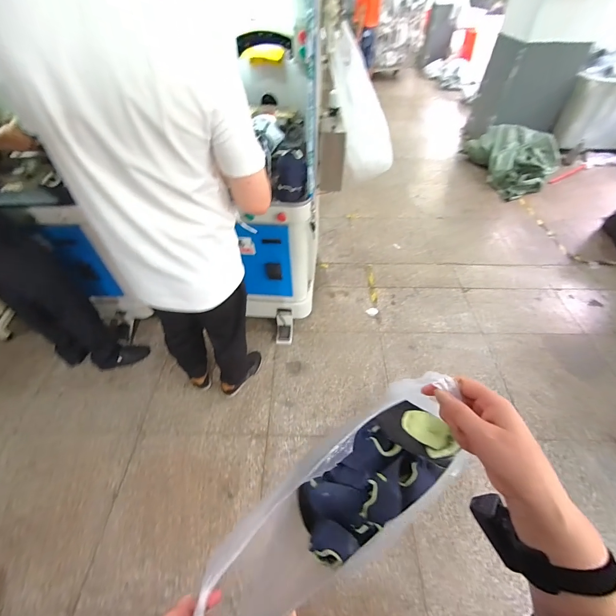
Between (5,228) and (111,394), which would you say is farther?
(111,394)

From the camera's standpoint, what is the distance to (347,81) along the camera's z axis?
53.17 inches

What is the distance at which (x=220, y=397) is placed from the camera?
1546 millimetres

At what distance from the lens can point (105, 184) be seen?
2.062ft

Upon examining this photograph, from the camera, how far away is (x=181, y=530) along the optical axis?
1188 millimetres

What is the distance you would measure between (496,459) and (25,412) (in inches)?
77.65

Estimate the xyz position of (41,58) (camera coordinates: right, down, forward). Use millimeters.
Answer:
(-440, -412, 501)

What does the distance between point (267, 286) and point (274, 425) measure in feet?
2.229

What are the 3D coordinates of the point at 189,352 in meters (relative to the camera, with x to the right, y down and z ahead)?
(-0.533, 0.201, 1.370)

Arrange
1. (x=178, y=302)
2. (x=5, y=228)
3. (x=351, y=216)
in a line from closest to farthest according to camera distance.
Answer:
(x=178, y=302) → (x=5, y=228) → (x=351, y=216)

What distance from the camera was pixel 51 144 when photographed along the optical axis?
59.4 centimetres

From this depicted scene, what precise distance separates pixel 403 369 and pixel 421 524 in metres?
0.691

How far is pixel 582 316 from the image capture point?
1967 mm

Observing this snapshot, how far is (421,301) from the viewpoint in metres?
1.994

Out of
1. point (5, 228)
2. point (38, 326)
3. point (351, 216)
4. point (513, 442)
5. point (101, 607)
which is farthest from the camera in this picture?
point (351, 216)

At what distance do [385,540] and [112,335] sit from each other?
1.637 metres

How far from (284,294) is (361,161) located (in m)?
0.779

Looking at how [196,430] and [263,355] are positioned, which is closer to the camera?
[196,430]

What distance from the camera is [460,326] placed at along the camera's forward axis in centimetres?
194.0

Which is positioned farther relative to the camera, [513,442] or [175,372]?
[175,372]

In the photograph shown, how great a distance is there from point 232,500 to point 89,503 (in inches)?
23.40

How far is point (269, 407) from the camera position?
151.6 cm

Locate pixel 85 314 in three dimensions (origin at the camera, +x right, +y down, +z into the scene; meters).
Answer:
(-1.050, 0.029, 1.432)
